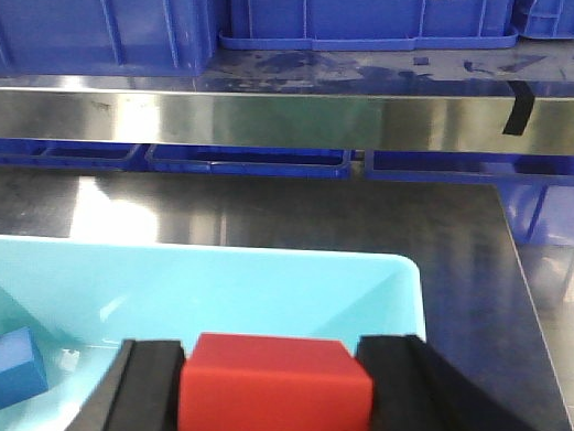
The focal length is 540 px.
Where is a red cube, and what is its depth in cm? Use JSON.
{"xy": [275, 408], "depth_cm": 9.3}
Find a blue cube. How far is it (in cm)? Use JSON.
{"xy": [11, 369], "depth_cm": 36.1}
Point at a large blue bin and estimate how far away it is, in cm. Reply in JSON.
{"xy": [143, 28], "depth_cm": 57.9}
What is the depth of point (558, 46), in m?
0.63
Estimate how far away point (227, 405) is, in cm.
9.2
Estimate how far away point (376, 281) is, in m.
0.35
